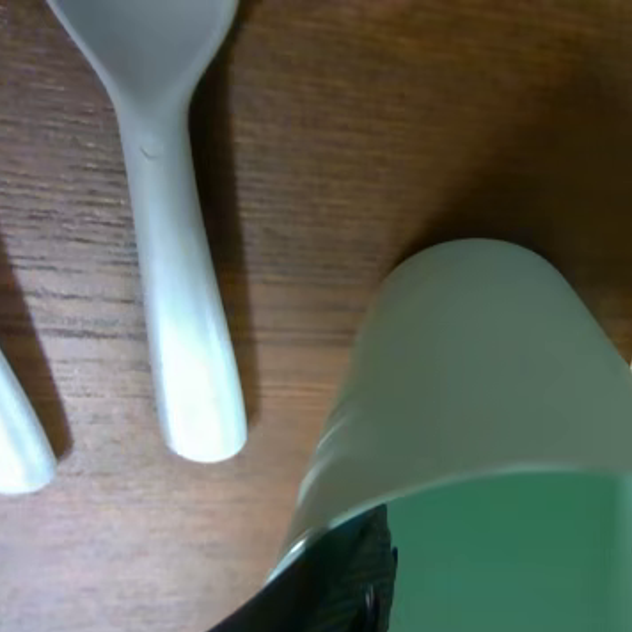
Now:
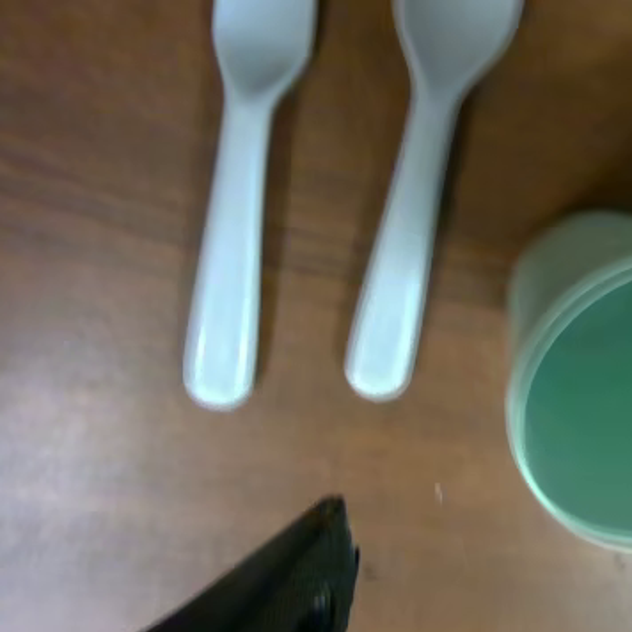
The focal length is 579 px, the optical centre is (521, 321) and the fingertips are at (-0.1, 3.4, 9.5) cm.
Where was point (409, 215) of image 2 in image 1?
[181, 279]
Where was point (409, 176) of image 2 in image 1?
[160, 228]
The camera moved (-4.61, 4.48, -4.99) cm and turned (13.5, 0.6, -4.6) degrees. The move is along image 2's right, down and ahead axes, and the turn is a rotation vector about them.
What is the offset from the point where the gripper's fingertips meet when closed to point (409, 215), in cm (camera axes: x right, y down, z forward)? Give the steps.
In image 1: (181, 279)
Lens distortion: small
With the camera's turn undone = (181, 279) rotated by (-13.5, -0.6, 4.6) degrees = (170, 388)
Parallax in x = 170 - 409 = -239 px
Pixels from centre = 170 - 521 = -351 px
Depth = (focal length * move right - pixels from centre * move ahead) / parallax = (579 * (-4.61) - (-351) * (-4.99)) / (-239) = (-2669.19 - 1751.49) / (-239) = -4420.68 / (-239) = 18.5 cm
Right of the camera = (x - centre x) * depth / focal length = (409 - 521) * 18.5 / 579 = -3.6 cm
Down from the camera = (y - centre y) * depth / focal length = (215 - 321) * 18.5 / 579 = -3.4 cm
Offset = (right, down, depth) - fingertips = (-3.6, -3.4, 18.5) - (-0.1, 3.4, 9.5) = (-3.5, -6.8, 9.0) cm
Would closing now pinch that exact spot? no
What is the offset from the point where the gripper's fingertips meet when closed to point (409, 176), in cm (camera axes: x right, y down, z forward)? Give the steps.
In image 1: (160, 228)
Lens distortion: small
With the camera's turn undone = (160, 228) rotated by (-13.5, -0.6, 4.6) degrees = (160, 336)
Parallax in x = 160 - 409 = -249 px
Pixels from centre = 160 - 521 = -361 px
Depth = (focal length * move right - pixels from centre * move ahead) / parallax = (579 * (-4.61) - (-361) * (-4.99)) / (-249) = (-2669.19 - 1801.39) / (-249) = -4470.58 / (-249) = 18.0 cm
Right of the camera = (x - centre x) * depth / focal length = (409 - 521) * 18.0 / 579 = -3.5 cm
Down from the camera = (y - centre y) * depth / focal length = (176 - 321) * 18.0 / 579 = -4.5 cm
Offset = (right, down, depth) - fingertips = (-3.5, -4.5, 18.0) - (-0.1, 3.4, 9.5) = (-3.4, -7.9, 8.5) cm
Would closing now pinch that exact spot? no
